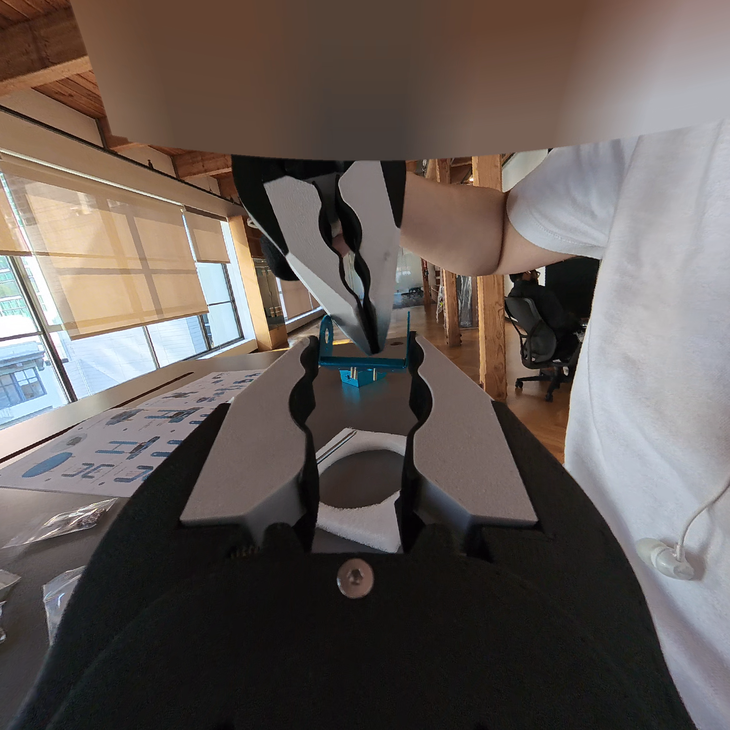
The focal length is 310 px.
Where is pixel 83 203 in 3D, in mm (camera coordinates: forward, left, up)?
(3472, 3187, 1825)

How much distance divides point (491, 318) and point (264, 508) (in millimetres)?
2776

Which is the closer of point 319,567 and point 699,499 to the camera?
point 319,567

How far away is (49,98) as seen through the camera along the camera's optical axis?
10.188ft

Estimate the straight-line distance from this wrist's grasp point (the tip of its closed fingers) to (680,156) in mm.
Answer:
190

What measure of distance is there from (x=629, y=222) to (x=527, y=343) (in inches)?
110.93

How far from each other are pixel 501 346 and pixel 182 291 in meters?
4.75

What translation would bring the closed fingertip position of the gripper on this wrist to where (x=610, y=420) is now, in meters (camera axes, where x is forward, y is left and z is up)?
(0.021, -0.140, -0.046)

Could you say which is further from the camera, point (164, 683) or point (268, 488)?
point (268, 488)

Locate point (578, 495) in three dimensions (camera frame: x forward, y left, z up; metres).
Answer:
(0.066, -0.046, -0.028)

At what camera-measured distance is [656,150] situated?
0.570 feet

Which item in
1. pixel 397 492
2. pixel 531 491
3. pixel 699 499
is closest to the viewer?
pixel 531 491

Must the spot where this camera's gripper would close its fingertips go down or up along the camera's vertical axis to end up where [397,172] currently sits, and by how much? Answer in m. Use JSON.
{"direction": "up", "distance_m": 0.087}

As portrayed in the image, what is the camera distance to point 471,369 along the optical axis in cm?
380.3

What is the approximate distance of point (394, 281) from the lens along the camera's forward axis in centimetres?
15.5

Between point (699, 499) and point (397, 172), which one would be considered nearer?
point (699, 499)

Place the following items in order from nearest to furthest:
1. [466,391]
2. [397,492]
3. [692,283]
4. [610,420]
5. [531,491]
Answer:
[531,491] → [466,391] → [692,283] → [610,420] → [397,492]

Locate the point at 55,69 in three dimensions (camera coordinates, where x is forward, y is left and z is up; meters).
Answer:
(2.401, 2.428, 2.318)

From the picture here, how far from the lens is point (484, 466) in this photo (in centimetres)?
7.3

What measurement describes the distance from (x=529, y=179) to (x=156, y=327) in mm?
5402

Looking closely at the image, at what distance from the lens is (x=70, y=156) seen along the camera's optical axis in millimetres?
3249

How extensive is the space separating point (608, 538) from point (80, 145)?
5.15 meters

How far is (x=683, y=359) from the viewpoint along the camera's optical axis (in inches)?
5.56

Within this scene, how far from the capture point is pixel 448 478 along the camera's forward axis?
0.07 metres

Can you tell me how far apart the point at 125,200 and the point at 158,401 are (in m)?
4.89

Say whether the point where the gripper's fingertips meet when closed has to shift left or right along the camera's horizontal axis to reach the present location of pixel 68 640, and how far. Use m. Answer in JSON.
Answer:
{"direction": "left", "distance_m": 0.045}

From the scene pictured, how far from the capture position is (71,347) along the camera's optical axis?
11.168ft
